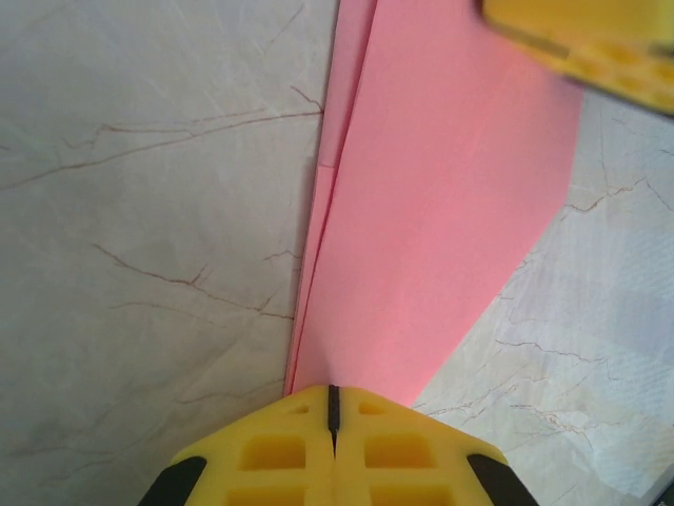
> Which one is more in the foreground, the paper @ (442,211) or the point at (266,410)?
the point at (266,410)
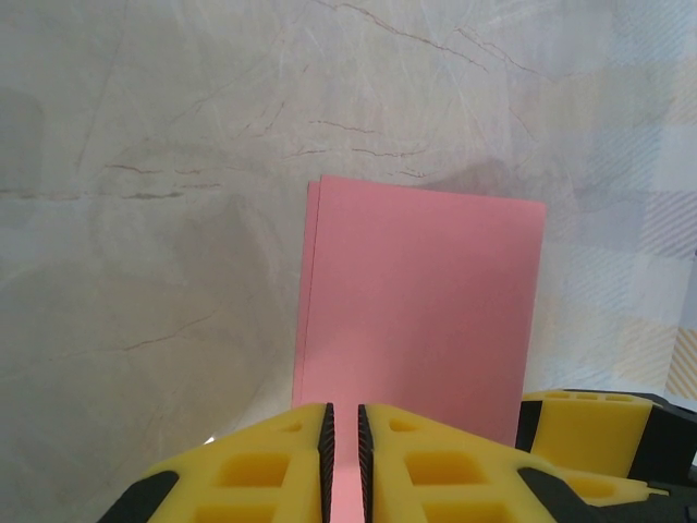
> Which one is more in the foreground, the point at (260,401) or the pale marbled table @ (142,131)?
the pale marbled table @ (142,131)
